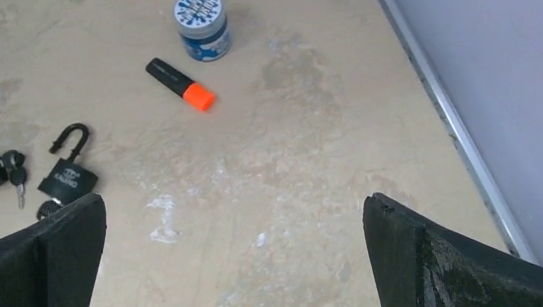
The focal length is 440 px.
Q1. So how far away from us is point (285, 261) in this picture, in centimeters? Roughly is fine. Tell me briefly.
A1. I'd say 48 cm.

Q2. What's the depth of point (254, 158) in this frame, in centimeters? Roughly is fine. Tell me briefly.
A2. It's 52 cm away.

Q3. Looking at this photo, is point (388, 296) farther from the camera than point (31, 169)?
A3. No

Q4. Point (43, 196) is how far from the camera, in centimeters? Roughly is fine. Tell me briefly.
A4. Around 52 cm.

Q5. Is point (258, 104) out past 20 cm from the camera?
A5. Yes

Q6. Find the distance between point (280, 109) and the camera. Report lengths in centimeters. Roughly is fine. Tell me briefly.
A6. Approximately 55 cm.

